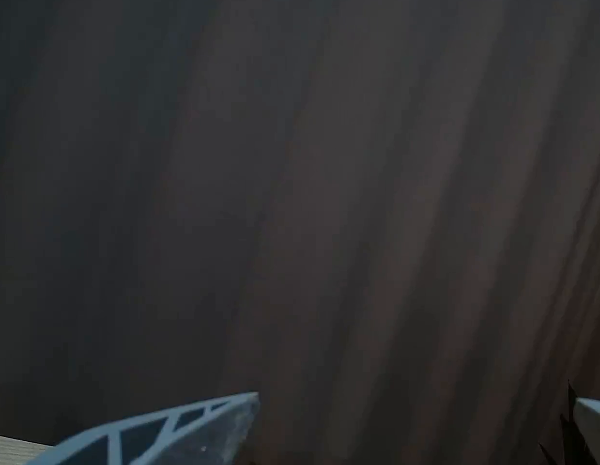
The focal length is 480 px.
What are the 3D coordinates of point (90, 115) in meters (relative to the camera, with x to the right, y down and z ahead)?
(-0.366, -0.204, 0.873)

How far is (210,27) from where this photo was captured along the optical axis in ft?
2.980

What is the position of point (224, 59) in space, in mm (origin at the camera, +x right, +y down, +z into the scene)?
(-145, -320, 918)

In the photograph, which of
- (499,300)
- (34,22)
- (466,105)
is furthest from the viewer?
(499,300)

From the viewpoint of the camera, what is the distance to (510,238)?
1042 mm

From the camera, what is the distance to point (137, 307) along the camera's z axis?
939 mm

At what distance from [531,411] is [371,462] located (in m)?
0.454

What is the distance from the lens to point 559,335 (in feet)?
3.639

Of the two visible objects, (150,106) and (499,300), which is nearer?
(150,106)

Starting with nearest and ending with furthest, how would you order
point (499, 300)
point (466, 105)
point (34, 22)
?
point (34, 22), point (466, 105), point (499, 300)

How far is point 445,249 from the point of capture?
3.339 feet

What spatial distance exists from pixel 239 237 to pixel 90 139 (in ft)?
1.022

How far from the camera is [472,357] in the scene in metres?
1.070

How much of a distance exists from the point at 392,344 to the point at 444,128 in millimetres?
487

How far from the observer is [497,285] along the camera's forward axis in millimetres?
1057

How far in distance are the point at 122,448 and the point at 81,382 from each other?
3.174ft

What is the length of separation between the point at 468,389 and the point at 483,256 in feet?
1.105

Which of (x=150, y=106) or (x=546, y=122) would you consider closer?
(x=150, y=106)

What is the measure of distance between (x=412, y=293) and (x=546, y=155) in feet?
1.527

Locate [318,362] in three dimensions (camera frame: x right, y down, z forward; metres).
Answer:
(0.029, 0.278, 1.016)

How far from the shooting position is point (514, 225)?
3.409ft

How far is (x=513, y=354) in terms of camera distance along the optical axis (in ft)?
3.536
